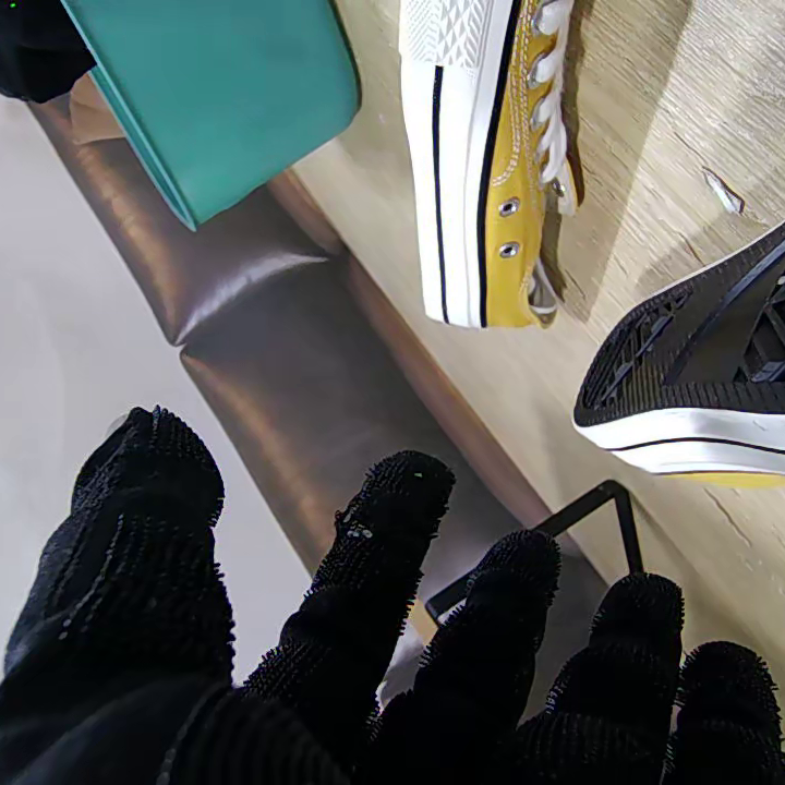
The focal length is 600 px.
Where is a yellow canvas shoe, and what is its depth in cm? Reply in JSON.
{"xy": [480, 45], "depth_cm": 18.2}
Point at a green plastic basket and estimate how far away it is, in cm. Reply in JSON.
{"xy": [224, 74], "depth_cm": 35.8}
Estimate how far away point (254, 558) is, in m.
0.58
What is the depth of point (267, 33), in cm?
36.0
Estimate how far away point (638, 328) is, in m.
0.22
